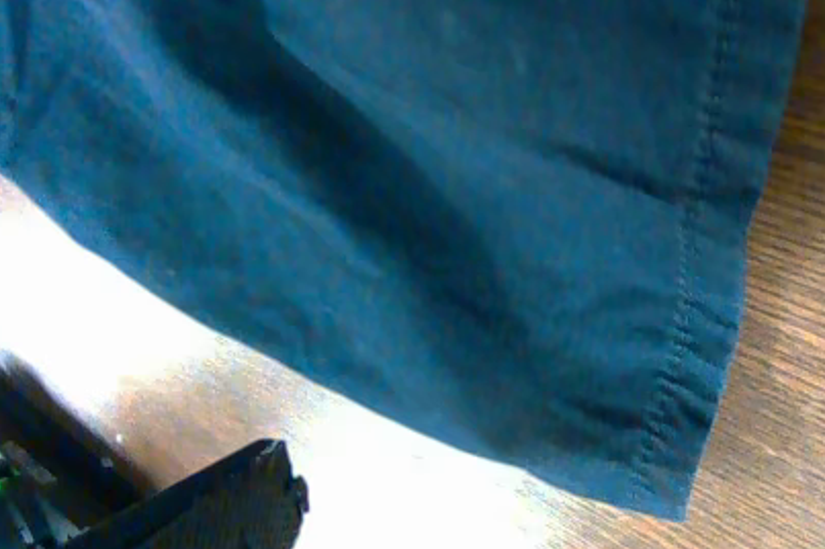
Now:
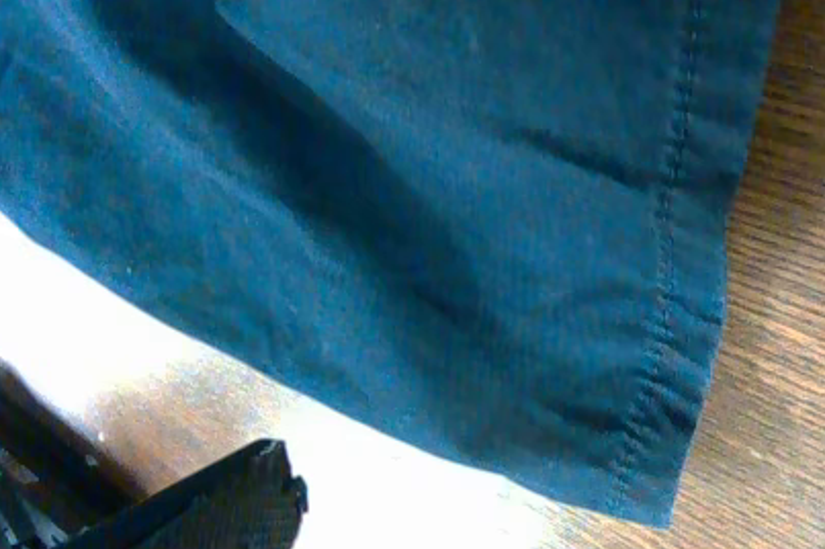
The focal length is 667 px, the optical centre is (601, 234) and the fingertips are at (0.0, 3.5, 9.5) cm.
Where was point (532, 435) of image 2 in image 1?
[556, 432]
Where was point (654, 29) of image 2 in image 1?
[686, 58]
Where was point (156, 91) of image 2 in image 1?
[208, 104]
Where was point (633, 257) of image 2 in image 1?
[658, 265]
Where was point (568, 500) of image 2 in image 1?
[588, 494]
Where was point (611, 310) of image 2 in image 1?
[633, 315]
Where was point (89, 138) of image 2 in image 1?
[137, 147]
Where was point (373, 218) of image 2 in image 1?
[411, 225]
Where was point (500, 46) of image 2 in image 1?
[544, 69]
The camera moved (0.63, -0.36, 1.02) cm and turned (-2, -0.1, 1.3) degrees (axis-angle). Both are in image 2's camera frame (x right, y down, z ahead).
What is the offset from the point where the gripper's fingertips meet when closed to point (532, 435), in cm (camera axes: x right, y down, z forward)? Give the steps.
Same point in image 1: (556, 432)
Lens distortion: small
With the camera's turn undone = (556, 432) rotated by (2, 0.1, -1.3) degrees = (562, 408)
Parallax in x = 562 - 532 = 30 px
Pixels from centre = 562 - 601 = -39 px
Depth = (focal length * move right - pixels from centre * move ahead) / parallax = (667 * 0.63 - (-39) * 1.02) / 30 = (420.21 - (-39.78)) / 30 = 459.99 / 30 = 15.3 cm
Right of the camera = (x - centre x) * depth / focal length = (532 - 601) * 15.3 / 667 = -1.6 cm
Down from the camera = (y - centre y) * depth / focal length = (435 - 234) * 15.3 / 667 = 4.6 cm
From the fingertips = (right, down, depth) - fingertips = (-1.6, 4.6, 15.3) - (0.0, 3.5, 9.5) = (-1.6, 1.1, 5.8) cm
If I closed now, would that point be between the fingertips? no
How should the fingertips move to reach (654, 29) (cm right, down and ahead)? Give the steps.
Same point in image 1: (686, 58)
Lens distortion: small
With the camera's turn undone = (686, 58) rotated by (2, 0.1, -1.3) degrees = (684, 31)
Parallax in x = 684 - 654 = 30 px
Pixels from centre = 684 - 601 = 83 px
Depth = (focal length * move right - pixels from centre * move ahead) / parallax = (667 * 0.63 - 83 * 1.02) / 30 = (420.21 - 84.66) / 30 = 335.55 / 30 = 11.2 cm
Right of the camera = (x - centre x) * depth / focal length = (654 - 601) * 11.2 / 667 = 0.9 cm
Down from the camera = (y - centre y) * depth / focal length = (29 - 234) * 11.2 / 667 = -3.4 cm
From the fingertips = (right, down, depth) - fingertips = (0.9, -3.4, 11.2) - (0.0, 3.5, 9.5) = (0.9, -6.9, 1.7) cm
If I closed now, would that point be between the fingertips? no
